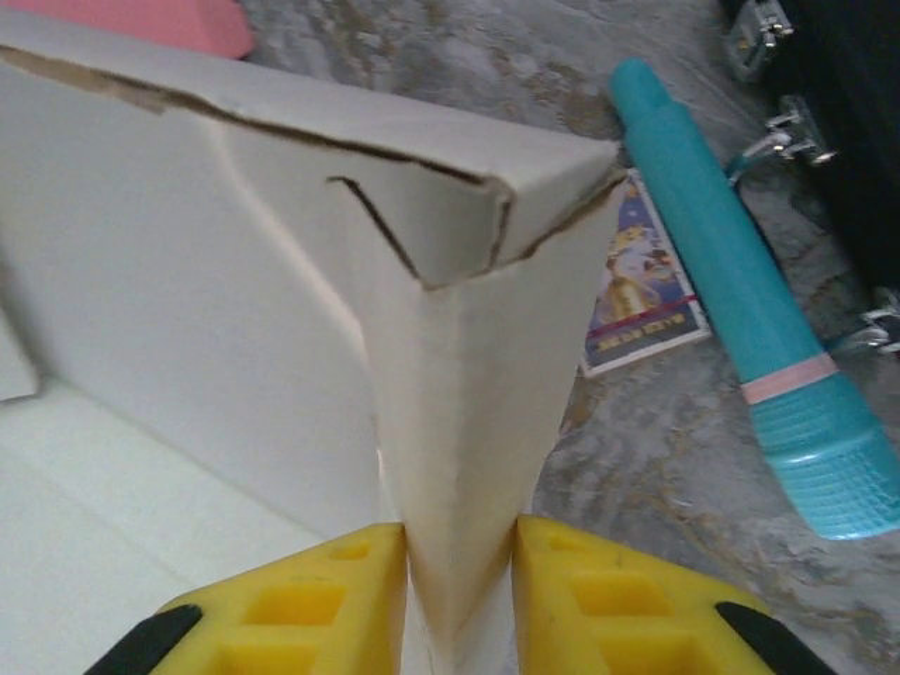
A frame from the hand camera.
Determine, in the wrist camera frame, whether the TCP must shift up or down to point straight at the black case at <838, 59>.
up
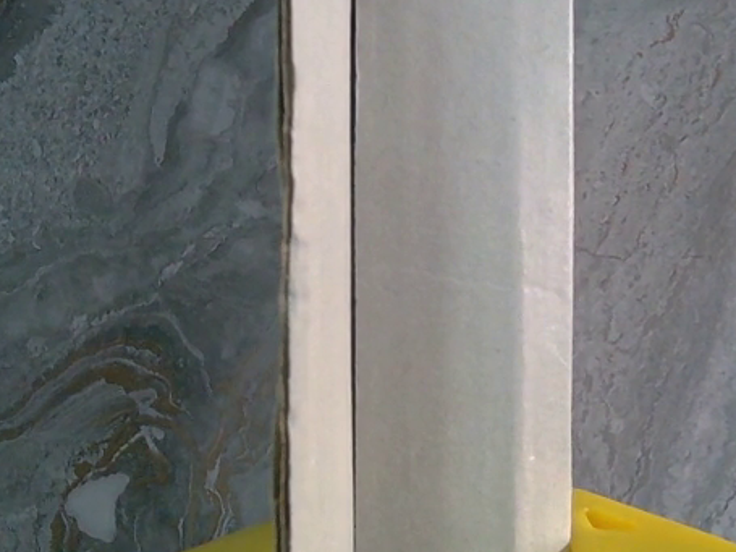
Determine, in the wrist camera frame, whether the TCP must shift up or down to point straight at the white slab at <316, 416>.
up
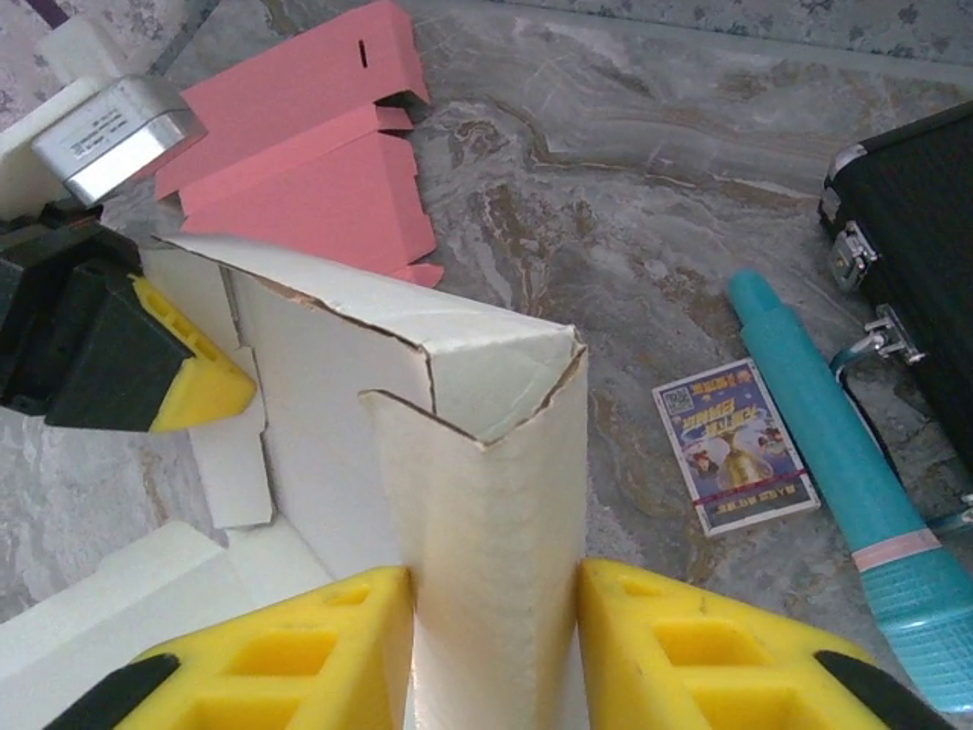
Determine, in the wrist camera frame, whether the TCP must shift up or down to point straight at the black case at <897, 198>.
up
